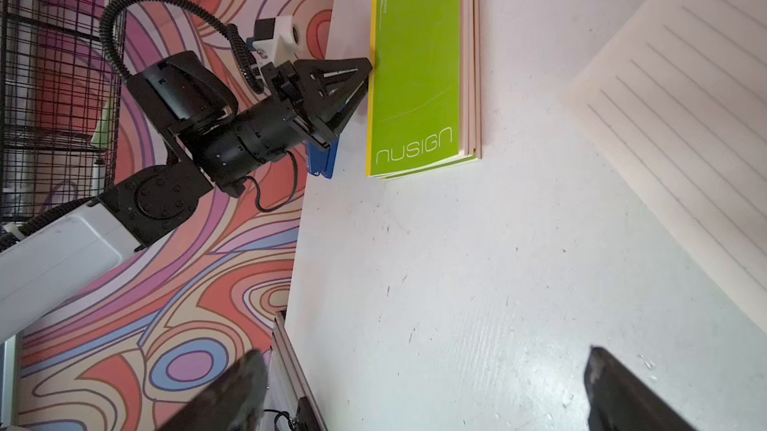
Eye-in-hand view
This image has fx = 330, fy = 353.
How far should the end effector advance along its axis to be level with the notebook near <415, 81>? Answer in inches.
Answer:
Something like 10.3 inches.
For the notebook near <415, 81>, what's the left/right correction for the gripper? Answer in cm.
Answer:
From here, 1.6 centimetres to the left.
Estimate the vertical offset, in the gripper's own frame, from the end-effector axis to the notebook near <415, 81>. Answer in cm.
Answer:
You'd move 2.6 centimetres up.
